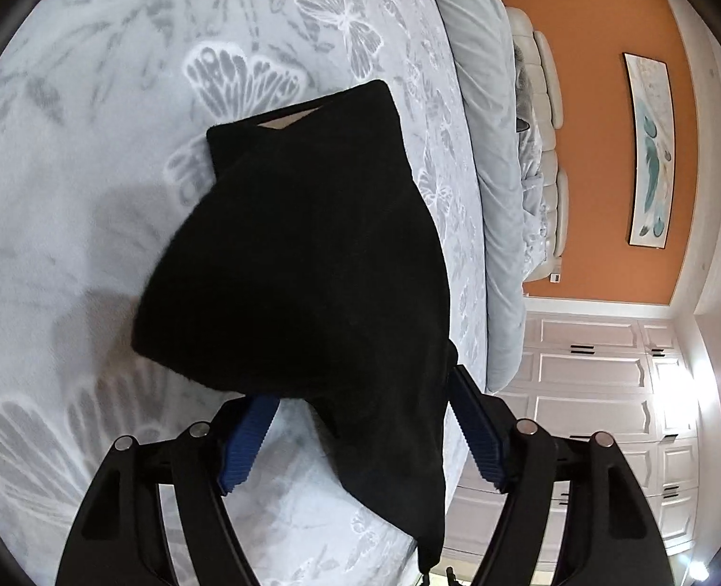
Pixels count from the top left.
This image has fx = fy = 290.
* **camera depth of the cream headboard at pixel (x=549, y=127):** 48.6 inches
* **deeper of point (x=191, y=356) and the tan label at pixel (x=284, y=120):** the tan label at pixel (x=284, y=120)
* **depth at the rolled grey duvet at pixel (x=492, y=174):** 29.3 inches
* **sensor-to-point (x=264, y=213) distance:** 4.9 inches
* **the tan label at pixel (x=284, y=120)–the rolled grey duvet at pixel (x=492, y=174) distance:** 31.0 inches
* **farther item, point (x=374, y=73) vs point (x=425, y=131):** point (x=425, y=131)
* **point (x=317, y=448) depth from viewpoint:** 7.2 inches
